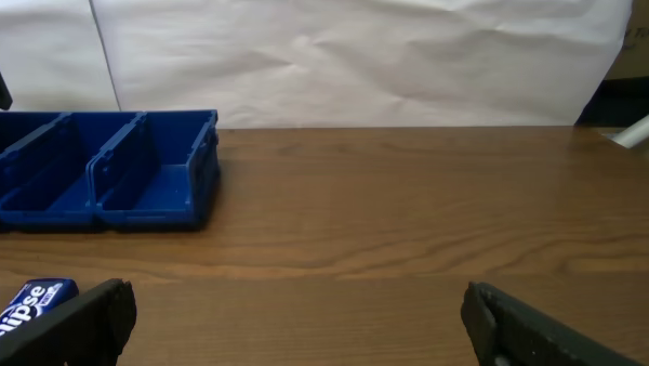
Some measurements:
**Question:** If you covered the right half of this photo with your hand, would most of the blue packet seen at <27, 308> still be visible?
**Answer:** yes

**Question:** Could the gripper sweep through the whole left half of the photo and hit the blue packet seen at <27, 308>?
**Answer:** yes

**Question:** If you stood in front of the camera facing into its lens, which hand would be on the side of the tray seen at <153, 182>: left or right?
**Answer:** right

